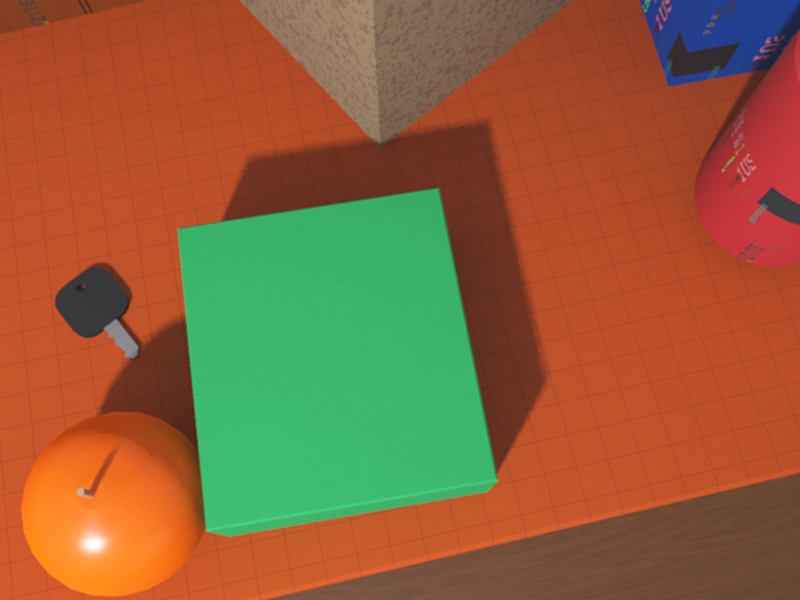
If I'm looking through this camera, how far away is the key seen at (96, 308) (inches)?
14.8
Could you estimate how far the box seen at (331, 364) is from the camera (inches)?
12.8
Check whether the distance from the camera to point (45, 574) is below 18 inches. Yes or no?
yes
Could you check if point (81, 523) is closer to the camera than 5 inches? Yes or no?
no
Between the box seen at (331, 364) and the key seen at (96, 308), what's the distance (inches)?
4.8
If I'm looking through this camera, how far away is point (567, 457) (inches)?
14.1
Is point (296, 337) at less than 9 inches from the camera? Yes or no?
no
